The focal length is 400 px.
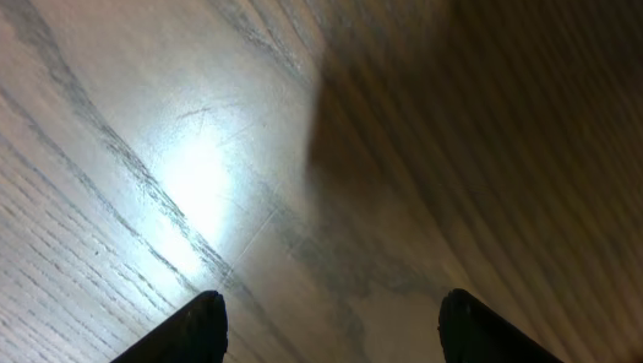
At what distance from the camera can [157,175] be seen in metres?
0.144

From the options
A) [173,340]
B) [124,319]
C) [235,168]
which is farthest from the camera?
[124,319]

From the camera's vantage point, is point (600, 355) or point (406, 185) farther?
point (600, 355)

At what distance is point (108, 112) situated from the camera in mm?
136

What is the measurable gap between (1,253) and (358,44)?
6.07 inches

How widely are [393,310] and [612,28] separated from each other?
12.8 centimetres

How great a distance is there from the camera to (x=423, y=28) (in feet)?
0.412

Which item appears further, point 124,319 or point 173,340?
point 124,319

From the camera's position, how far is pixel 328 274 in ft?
0.516

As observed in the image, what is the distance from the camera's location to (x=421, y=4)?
12.3cm

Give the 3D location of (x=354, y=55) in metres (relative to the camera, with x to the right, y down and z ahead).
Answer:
(0.011, -0.041, 0.129)

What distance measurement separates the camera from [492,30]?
4.94 inches

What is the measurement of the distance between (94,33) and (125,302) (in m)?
0.102

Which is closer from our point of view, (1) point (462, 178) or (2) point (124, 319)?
(1) point (462, 178)

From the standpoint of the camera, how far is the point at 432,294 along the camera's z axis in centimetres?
16.0

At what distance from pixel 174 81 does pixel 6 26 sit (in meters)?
0.054

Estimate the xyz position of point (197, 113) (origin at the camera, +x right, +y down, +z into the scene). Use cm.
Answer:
(-4.2, -2.3, 13.6)

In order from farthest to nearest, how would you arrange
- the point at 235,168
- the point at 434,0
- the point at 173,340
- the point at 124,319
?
the point at 124,319 → the point at 235,168 → the point at 434,0 → the point at 173,340

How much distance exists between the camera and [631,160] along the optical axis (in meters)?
0.140

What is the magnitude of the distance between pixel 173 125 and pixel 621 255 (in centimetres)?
17.8

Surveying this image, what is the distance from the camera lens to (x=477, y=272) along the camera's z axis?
0.157m

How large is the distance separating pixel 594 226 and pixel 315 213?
0.108 metres

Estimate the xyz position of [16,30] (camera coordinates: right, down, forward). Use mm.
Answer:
(-97, -48, 127)
